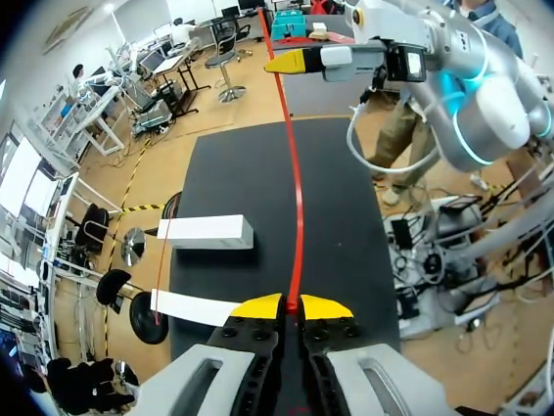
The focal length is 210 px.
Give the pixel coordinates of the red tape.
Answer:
[299,202]

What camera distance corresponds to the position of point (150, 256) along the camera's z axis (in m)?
1.526

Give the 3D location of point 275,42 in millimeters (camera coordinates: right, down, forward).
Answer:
(-47, -1398, 1344)

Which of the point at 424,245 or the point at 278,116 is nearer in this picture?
the point at 424,245

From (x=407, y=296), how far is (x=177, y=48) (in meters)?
3.463

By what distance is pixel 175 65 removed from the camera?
65.56 inches

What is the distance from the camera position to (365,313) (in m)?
0.468

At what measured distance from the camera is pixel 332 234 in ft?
1.916

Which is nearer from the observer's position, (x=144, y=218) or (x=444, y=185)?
(x=444, y=185)

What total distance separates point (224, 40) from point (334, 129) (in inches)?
68.31

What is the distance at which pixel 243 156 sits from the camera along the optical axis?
772 millimetres

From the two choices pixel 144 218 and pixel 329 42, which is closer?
pixel 329 42

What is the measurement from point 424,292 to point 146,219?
7.546 feet

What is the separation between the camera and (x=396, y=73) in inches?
6.82

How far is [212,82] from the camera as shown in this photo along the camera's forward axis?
265.5cm

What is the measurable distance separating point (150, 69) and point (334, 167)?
2.343 metres

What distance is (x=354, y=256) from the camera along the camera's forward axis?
0.543m

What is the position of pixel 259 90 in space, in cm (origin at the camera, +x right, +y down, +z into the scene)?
(-24.1, -147.1, 230.3)
